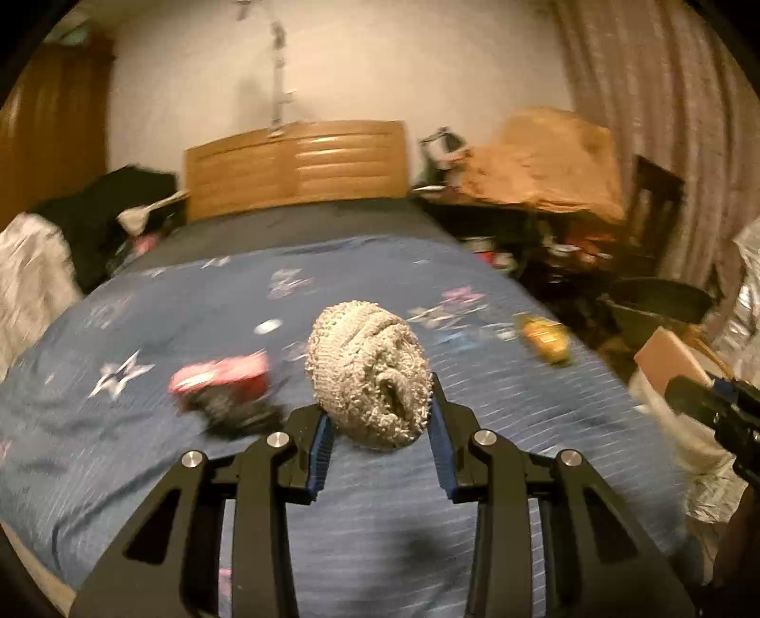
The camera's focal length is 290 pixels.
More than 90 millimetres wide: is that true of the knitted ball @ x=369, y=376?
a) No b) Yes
a) No

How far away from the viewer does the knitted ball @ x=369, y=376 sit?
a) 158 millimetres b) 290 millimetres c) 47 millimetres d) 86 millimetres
d) 86 millimetres

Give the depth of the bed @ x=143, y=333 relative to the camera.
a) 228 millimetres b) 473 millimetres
b) 473 millimetres

